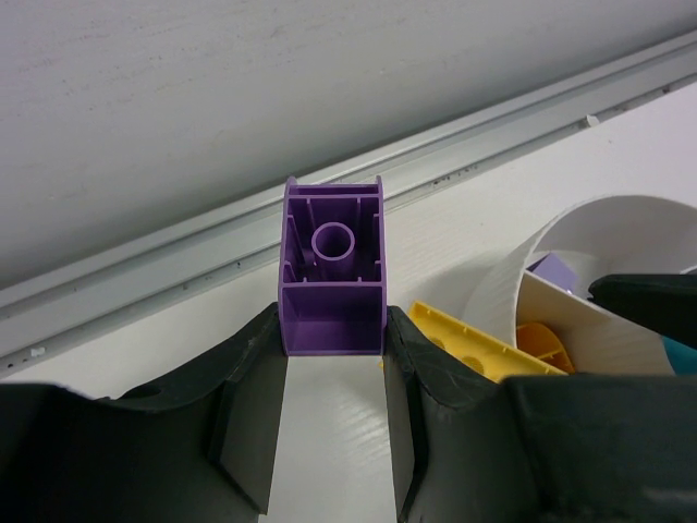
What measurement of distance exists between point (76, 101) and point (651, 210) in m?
0.278

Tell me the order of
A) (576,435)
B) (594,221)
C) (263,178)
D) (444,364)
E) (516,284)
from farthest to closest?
(263,178)
(594,221)
(516,284)
(444,364)
(576,435)

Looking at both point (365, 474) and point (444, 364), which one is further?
point (365, 474)

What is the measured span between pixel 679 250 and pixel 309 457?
218 millimetres

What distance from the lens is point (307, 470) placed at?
22.8 cm

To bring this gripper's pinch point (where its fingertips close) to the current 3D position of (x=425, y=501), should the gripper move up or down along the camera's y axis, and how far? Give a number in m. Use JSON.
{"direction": "down", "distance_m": 0.024}

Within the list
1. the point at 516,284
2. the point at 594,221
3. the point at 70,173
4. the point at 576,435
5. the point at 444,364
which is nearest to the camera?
the point at 576,435

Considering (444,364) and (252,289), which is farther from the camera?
(252,289)

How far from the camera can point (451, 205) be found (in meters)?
0.294

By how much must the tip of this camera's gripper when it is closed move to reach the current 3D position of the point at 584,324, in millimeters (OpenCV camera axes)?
(111, 9, 41)

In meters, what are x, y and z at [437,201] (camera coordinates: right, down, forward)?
(0.059, -0.046, 0.294)

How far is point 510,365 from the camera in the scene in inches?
6.42

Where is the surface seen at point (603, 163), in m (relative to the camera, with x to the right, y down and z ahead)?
(0.193, -0.079, 0.322)

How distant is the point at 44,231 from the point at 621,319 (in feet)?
1.023

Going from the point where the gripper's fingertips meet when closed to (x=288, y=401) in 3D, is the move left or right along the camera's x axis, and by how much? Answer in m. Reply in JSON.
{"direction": "left", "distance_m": 0.030}

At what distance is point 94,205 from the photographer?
0.844 feet

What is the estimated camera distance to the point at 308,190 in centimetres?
13.7

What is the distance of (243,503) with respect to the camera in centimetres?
8.8

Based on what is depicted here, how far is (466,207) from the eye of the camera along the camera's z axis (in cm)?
29.5

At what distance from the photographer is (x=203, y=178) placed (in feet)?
0.932

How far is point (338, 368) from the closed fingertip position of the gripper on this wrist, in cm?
10.8

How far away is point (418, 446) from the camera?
6.7 centimetres

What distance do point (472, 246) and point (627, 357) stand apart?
0.127 metres

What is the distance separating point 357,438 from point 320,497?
0.116ft

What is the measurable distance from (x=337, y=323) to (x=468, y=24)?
9.30 inches

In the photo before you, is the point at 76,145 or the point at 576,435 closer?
the point at 576,435

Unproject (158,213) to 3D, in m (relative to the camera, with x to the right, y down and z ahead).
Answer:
(-0.133, -0.037, 0.292)
